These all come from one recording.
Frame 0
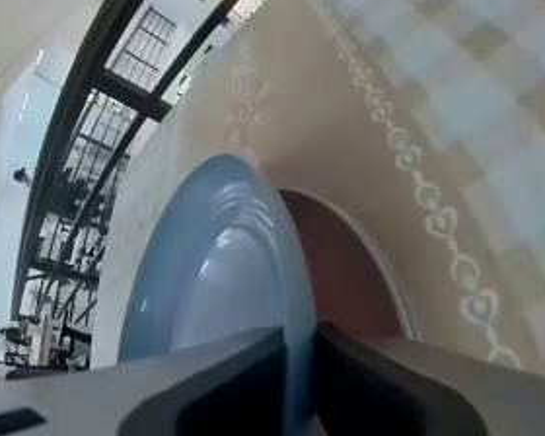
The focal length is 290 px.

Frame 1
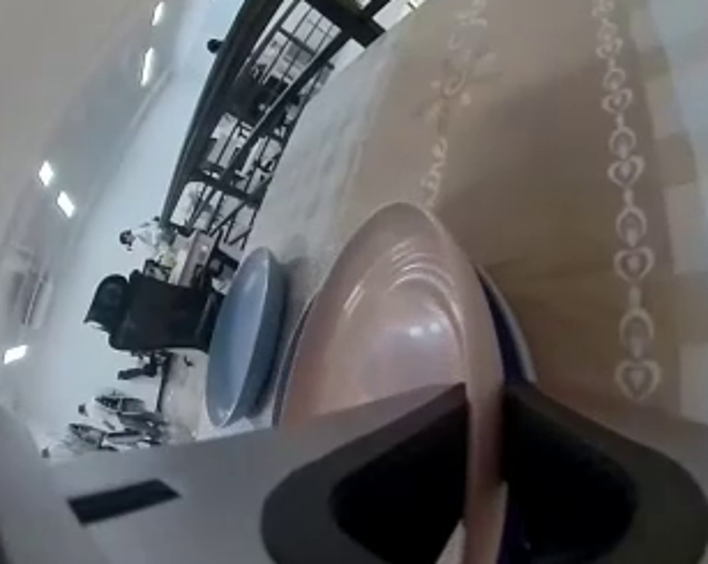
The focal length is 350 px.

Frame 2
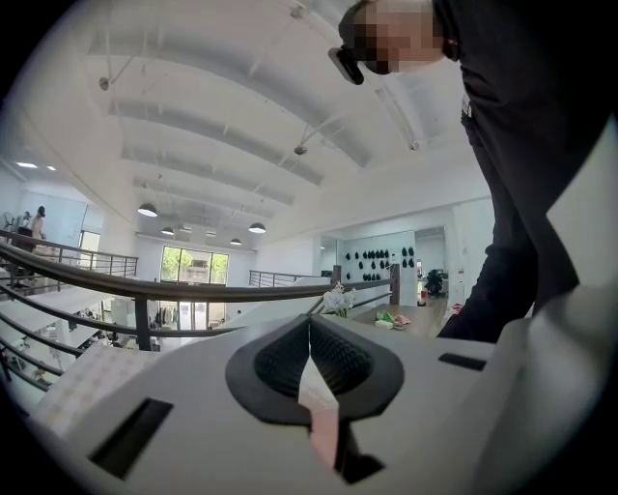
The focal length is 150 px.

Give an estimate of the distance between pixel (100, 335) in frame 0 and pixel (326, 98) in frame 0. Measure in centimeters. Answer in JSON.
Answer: {"estimate_cm": 65.1}
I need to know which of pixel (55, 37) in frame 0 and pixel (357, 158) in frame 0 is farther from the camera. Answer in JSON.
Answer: {"estimate": "pixel (55, 37) in frame 0"}
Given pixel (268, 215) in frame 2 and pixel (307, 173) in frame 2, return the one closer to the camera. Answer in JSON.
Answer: {"estimate": "pixel (307, 173) in frame 2"}
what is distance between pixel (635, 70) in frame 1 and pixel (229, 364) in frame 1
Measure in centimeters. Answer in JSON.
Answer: {"estimate_cm": 62.4}
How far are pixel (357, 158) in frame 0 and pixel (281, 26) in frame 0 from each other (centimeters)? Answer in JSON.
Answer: {"estimate_cm": 32.0}
